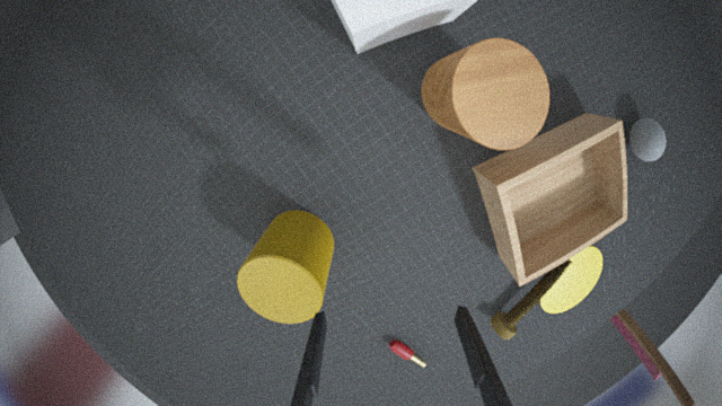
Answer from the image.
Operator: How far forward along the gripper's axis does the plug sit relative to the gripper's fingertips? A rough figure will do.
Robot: 0.08 m
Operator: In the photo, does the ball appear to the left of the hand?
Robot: No
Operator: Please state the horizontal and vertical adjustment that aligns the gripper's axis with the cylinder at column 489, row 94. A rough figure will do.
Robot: Right by 0.04 m, up by 0.10 m
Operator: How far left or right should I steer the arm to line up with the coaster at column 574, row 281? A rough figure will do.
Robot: Right by 0.21 m
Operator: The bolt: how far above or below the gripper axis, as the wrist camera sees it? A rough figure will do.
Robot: Down by 0.10 m
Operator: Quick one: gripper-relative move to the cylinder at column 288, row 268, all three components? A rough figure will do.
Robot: Left by 0.05 m, up by 0.00 m, forward by 0.03 m
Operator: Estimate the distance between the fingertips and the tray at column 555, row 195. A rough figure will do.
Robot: 0.17 m
